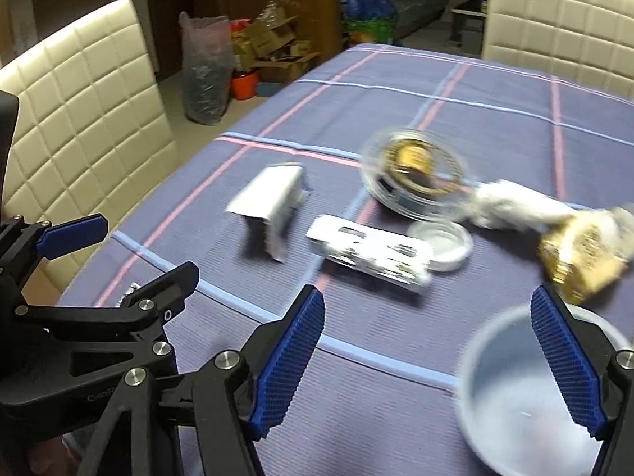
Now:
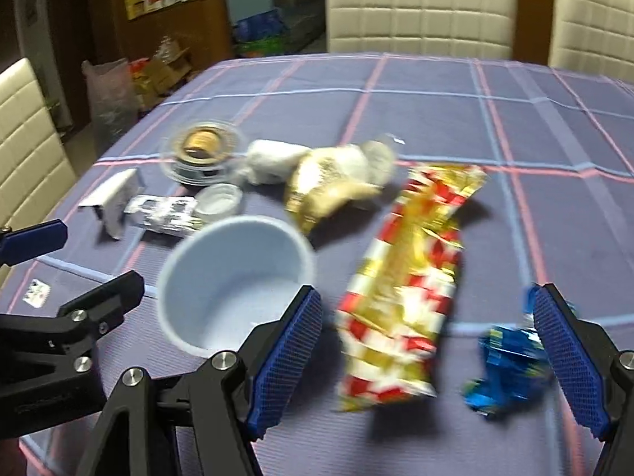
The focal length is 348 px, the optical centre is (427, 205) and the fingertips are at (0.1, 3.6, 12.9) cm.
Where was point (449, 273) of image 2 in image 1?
out of view
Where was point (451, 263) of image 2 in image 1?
out of view
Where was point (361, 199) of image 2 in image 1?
[619, 277]
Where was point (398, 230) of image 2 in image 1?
out of view
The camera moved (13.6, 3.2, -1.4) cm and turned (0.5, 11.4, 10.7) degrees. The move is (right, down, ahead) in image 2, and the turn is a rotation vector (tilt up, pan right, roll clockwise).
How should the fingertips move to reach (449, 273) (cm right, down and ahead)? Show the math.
Same point in image 1: out of view, so can't triangulate
Estimated depth ≈ 19.5 cm
Right of the camera = (x − centre x) × depth ÷ focal length = (449 − 427) × 19.5 ÷ 348 = 1.2 cm
Down from the camera = (y − centre y) × depth ÷ focal length = (273 − 205) × 19.5 ÷ 348 = 3.8 cm
From the fingertips = (right, down, depth) − fingertips = (1.2, 3.8, 19.5) − (0.1, 3.6, 12.9) = (1.1, 0.2, 6.6) cm
If I closed now, would that point be between the fingertips? no
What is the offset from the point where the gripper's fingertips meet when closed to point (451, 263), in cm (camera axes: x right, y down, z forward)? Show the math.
Same point in image 1: out of view, so can't triangulate
Estimated depth ≈ 20.1 cm
Right of the camera = (x − centre x) × depth ÷ focal length = (451 − 427) × 20.1 ÷ 348 = 1.4 cm
Down from the camera = (y − centre y) × depth ÷ focal length = (263 − 205) × 20.1 ÷ 348 = 3.4 cm
From the fingertips = (right, down, depth) − fingertips = (1.4, 3.4, 20.1) − (0.1, 3.6, 12.9) = (1.3, -0.2, 7.2) cm
If I closed now, would that point be between the fingertips? no
